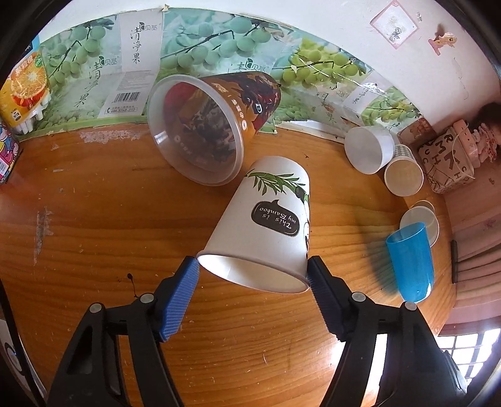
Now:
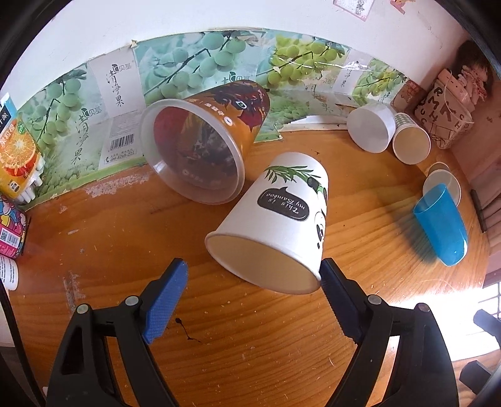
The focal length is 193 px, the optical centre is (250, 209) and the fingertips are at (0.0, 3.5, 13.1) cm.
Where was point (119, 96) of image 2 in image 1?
[137, 53]
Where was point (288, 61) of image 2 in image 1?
[308, 64]
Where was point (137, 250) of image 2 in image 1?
[111, 201]
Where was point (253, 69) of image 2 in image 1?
[271, 61]
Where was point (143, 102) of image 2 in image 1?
[158, 65]
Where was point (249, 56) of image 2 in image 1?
[270, 48]
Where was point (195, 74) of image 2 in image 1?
[214, 51]
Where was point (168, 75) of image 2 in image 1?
[188, 46]
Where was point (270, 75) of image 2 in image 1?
[285, 72]
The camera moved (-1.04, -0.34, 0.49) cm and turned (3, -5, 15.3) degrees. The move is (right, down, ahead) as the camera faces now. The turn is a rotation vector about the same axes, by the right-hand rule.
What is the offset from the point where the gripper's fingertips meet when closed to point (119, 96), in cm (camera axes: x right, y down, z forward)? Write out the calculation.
Match in image 1: (137, 53)
Lens distortion: too large to triangulate
Estimated depth ~ 17.4 cm
Right of the camera ~ -17.0 cm
Down from the camera ~ -14.6 cm
From the fingertips = (right, down, depth) - fingertips = (-17.0, -14.6, 17.4) - (0.0, 3.5, 13.1) = (-17.0, -18.1, 4.3) cm
Would the fingertips close on that exact spot? no
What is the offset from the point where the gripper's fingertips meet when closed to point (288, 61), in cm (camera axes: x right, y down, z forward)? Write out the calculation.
Match in image 1: (308, 64)
Lens distortion: too large to triangulate
Estimated depth ~ 21.4 cm
Right of the camera ~ 5.5 cm
Down from the camera ~ -21.4 cm
From the fingertips = (right, down, depth) - fingertips = (5.5, -21.4, 21.4) - (0.0, 3.5, 13.1) = (5.5, -24.9, 8.3) cm
Would the fingertips close on that exact spot? no
